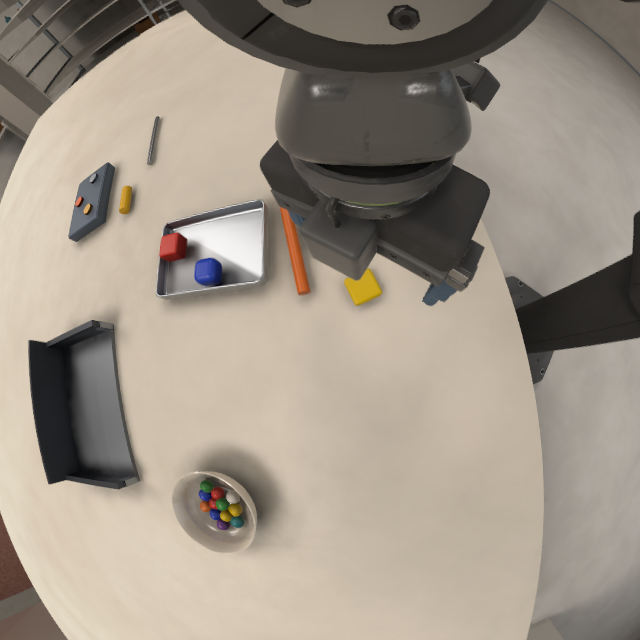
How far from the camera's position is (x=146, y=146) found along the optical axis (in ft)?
1.521

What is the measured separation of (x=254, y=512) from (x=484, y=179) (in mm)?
1510

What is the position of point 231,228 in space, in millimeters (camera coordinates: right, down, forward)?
(-125, -129, 378)

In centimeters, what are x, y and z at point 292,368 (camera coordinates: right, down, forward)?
(-3.2, 5.7, 33.6)

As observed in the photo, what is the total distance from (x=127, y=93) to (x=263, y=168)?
3.133 feet

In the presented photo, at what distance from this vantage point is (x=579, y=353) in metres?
0.920

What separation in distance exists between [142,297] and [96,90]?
1134mm

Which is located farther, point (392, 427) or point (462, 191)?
point (392, 427)

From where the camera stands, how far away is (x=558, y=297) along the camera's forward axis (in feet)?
1.863

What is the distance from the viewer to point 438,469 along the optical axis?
0.943ft

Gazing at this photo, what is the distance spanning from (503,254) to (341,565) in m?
1.247

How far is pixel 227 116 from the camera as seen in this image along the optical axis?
0.432 metres

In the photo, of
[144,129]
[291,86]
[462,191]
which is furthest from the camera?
[144,129]

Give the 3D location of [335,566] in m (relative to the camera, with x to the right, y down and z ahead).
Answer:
(0.021, 0.327, 0.283)

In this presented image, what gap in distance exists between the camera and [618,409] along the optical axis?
820mm

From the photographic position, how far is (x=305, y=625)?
0.872ft

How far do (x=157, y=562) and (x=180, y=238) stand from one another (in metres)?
0.550

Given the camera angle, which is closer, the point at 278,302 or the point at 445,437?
the point at 445,437

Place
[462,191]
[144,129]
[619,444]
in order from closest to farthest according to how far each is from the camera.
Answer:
[462,191] < [144,129] < [619,444]

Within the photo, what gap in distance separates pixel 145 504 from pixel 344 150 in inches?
20.64

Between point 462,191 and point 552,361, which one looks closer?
point 462,191

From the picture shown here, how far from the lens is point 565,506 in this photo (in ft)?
2.626

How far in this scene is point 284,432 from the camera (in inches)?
12.78
